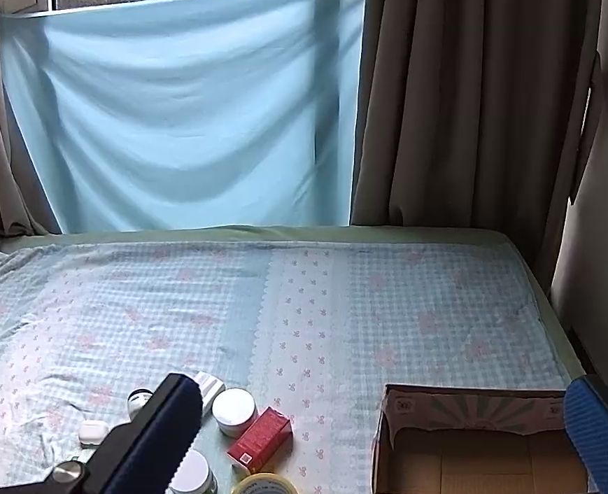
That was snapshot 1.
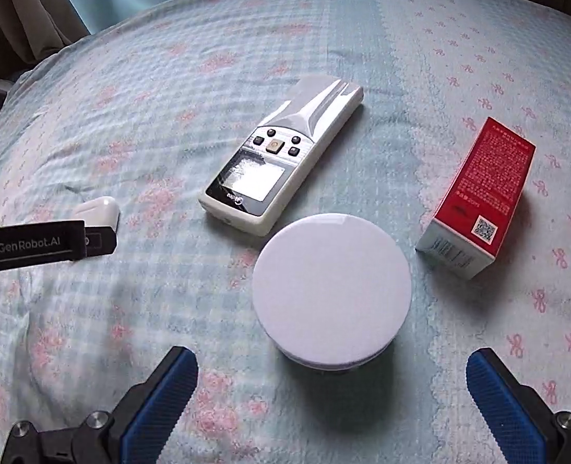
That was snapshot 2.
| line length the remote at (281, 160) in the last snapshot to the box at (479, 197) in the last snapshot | 13.0 cm |
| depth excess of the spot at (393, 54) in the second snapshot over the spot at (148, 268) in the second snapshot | 7.8 cm |
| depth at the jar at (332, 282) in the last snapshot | 13.1 cm |
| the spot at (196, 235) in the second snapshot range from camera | 22.1 cm |
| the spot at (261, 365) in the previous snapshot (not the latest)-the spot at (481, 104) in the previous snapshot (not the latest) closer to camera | The spot at (261, 365) in the previous snapshot (not the latest) |
